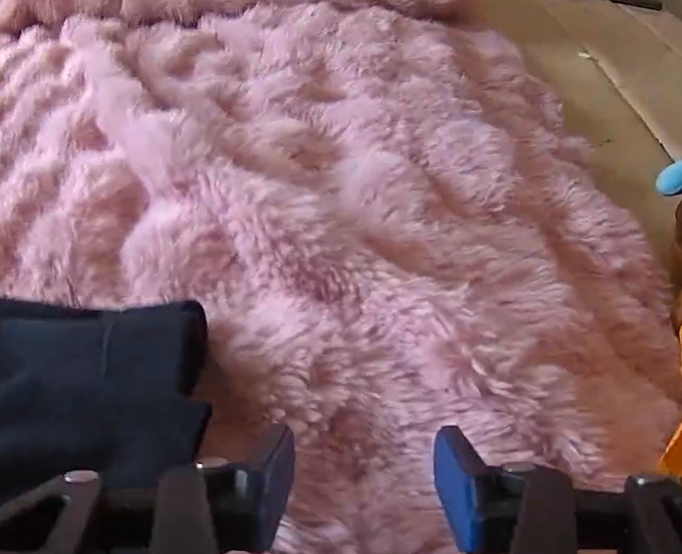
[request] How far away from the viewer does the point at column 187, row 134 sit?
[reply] Approximately 31 cm.
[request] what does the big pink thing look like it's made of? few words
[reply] Plush faux fur
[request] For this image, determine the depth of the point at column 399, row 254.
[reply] Approximately 26 cm.
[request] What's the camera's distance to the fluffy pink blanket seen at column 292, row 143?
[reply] Approximately 36 cm.
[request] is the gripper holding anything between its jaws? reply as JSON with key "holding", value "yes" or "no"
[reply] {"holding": "no"}
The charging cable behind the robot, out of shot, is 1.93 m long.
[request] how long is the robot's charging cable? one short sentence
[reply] The charging cable is 1.93 m long.
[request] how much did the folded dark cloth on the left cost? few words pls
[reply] Can't tell from a photo
